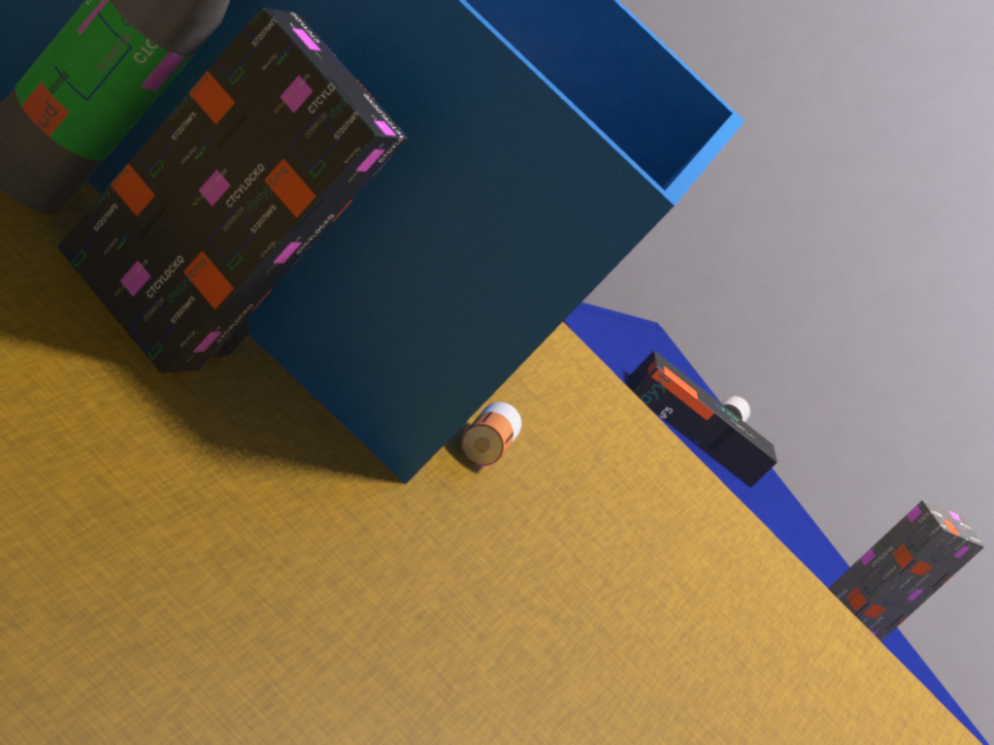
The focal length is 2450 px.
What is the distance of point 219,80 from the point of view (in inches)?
48.25

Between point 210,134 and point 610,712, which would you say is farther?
point 610,712

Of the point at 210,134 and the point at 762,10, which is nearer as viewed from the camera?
the point at 210,134

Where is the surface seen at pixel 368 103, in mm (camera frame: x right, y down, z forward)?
(-64, -134, 1219)

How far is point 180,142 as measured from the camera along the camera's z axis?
1237 mm

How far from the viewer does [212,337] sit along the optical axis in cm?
125.5

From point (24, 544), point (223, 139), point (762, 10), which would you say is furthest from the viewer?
point (762, 10)

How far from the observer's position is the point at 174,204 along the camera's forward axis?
124.0 cm

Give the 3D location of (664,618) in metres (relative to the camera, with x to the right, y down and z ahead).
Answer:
(0.101, 0.149, 1.483)

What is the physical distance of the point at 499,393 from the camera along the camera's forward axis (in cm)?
156.6

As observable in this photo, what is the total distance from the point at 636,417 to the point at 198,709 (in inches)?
28.47

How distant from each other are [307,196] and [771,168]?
3.179 m

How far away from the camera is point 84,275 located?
1264mm

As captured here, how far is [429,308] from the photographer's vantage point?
1.333 m

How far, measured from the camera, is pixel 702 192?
172.93 inches

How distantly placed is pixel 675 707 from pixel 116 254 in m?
0.413

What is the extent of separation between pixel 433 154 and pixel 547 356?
15.47 inches

